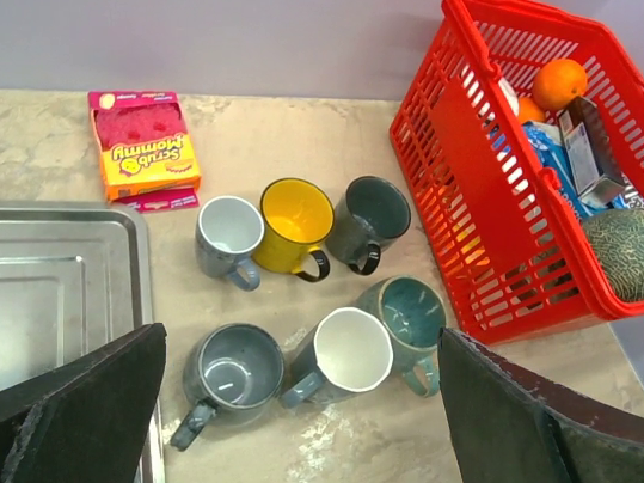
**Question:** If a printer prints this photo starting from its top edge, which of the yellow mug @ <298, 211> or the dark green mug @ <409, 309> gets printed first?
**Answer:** the yellow mug

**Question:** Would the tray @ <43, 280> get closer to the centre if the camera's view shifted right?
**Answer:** no

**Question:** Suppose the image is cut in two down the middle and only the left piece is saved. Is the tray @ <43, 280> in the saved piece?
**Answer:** yes

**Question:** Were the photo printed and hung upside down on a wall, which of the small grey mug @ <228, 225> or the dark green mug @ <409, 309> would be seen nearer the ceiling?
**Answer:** the dark green mug

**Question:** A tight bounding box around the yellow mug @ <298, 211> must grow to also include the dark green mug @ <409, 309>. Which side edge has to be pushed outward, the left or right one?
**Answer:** right

